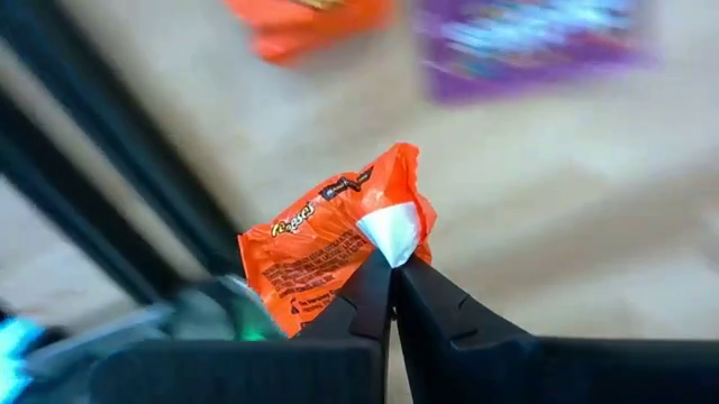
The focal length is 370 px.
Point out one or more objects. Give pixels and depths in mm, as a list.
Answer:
- orange packet [327,249]: 108 mm
- purple packet [528,39]: 149 mm

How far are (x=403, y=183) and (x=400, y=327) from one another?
1.46 inches

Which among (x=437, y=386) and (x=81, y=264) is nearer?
(x=437, y=386)

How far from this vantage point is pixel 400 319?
8.9 centimetres

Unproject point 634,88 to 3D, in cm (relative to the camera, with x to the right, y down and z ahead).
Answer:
(12.1, -5.2, 16.0)

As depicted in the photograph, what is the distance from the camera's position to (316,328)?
6.1 centimetres

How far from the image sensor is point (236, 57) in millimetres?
162

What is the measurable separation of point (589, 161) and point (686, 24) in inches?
2.51

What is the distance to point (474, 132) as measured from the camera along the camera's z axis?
6.84 inches

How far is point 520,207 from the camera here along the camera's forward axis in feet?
0.630

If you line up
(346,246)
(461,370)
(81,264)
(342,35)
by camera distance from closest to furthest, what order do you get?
(461,370)
(346,246)
(342,35)
(81,264)

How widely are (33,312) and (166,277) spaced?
115 mm

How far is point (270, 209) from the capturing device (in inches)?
7.89

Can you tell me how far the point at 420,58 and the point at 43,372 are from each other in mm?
320

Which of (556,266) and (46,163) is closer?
(46,163)

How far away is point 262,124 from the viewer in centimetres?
17.7

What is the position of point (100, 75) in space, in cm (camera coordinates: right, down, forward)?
(-11.9, -5.9, 16.4)

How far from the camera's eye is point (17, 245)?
20.1 centimetres
